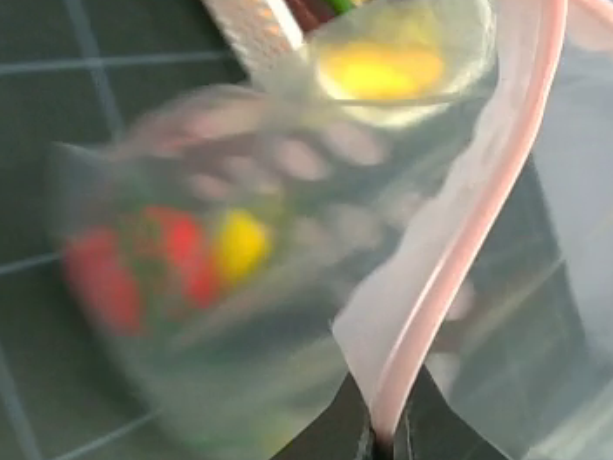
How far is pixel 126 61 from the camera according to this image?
0.463m

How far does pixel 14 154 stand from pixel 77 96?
5.4 cm

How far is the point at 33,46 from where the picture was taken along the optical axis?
430mm

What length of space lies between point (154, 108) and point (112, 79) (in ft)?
0.098

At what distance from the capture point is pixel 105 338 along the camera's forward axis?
1.364 ft

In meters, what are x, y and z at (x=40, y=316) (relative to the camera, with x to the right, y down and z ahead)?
(-0.145, 0.048, 0.398)

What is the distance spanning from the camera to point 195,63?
494 millimetres

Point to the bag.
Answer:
[284,283]

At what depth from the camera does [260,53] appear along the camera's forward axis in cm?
47.5

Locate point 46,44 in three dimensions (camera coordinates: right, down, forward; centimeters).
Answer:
(-15.1, -10.8, 43.5)

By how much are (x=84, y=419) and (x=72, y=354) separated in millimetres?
37

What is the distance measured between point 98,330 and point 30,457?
77 mm

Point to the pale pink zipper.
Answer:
(478, 220)

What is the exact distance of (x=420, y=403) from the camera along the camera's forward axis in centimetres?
10.9

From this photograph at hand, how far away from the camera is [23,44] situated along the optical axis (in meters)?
0.427

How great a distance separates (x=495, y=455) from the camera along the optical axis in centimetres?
8.4
